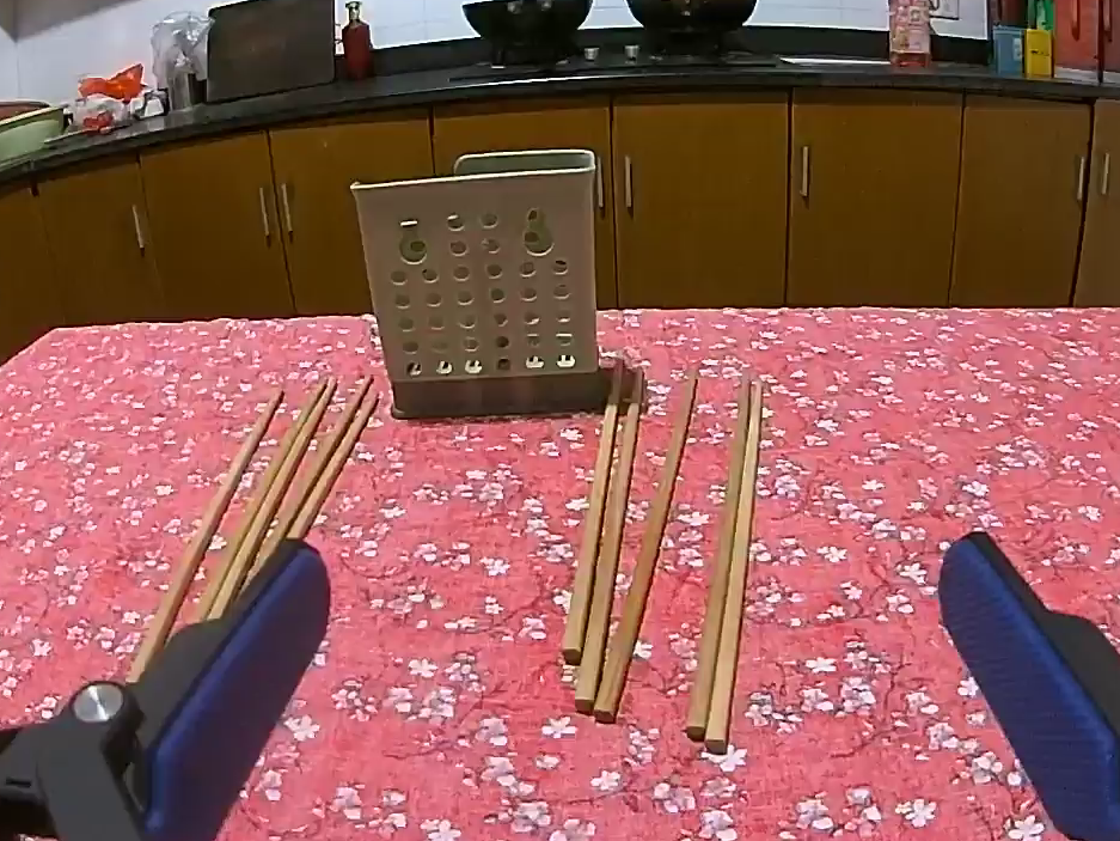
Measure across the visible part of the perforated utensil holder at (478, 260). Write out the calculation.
Real size: about 12.5 cm
Edges: (372, 292), (593, 279)
Size in pixels = sqrt((593 - 372)^2 + (292 - 279)^2) = 221 px
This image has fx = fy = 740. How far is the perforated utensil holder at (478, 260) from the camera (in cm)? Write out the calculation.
Distance = focal length * real size / size in pixels = 740 * 12.5 / 221 = 41.9 cm
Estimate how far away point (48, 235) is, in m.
1.445
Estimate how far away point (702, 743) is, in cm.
21.6
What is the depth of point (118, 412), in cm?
42.8
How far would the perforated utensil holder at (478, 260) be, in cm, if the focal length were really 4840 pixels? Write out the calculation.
Distance = focal length * real size / size in pixels = 4840 * 12.5 / 221 = 273.8 cm
